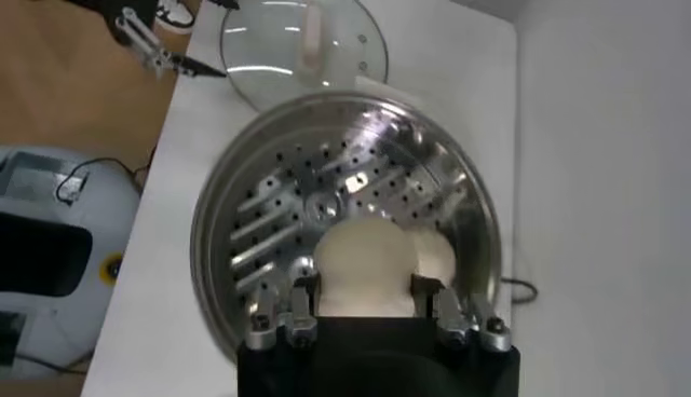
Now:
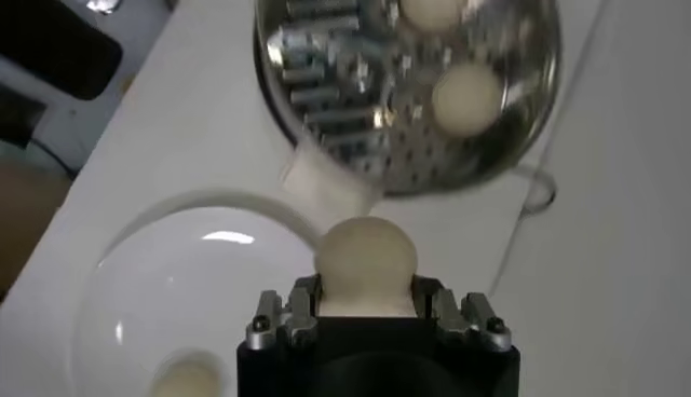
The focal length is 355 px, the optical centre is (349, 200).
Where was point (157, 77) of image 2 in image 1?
[120, 303]
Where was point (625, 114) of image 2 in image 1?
[574, 171]
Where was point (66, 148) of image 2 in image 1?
[56, 350]
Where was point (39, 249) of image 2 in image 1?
out of view
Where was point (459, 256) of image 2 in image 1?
hidden
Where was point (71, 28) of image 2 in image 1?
[33, 238]
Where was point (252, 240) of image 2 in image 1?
out of view
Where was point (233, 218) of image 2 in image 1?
out of view
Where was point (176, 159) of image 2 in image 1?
[162, 377]
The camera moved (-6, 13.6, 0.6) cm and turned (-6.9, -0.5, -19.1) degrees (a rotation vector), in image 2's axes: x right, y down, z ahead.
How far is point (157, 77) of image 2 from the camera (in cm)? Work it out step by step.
Match in image 1: (120, 303)
Lens distortion: small
With the camera's turn undone = (120, 303) rotated by (6.9, 0.5, 19.1) degrees = (114, 181)
Shift in y = 181 - 77 = 104 px
Pixels from centre = 181 - 200 = -19 px
Depth = (focal length * move down - pixels from centre * move ahead) / shift = (355 * 13.6 - (-19) * 0.6) / 104 = (4828 - (-11.4)) / 104 = 4839.4 / 104 = 46.5 cm
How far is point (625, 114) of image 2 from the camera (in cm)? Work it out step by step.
Match in image 1: (574, 171)
Lens distortion: small
With the camera's turn undone = (574, 171) rotated by (6.9, 0.5, 19.1) degrees = (583, 205)
Shift in y = 205 - 114 = 91 px
Pixels from centre = 205 - 200 = 5 px
Depth = (focal length * move down - pixels from centre * move ahead) / shift = (355 * 13.6 - 5 * 0.6) / 91 = (4828 - 3) / 91 = 4825 / 91 = 53.0 cm
